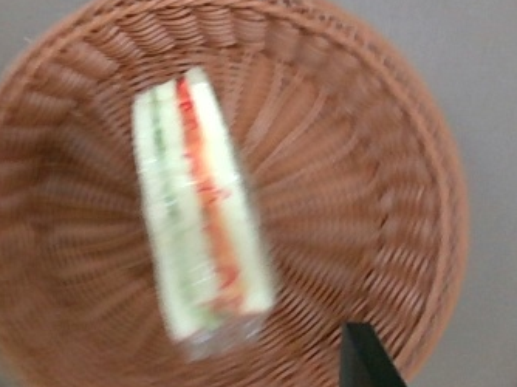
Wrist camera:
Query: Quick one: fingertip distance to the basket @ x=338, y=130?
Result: 9.3 inches.
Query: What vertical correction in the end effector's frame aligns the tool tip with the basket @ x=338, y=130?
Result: 0.9 inches up.
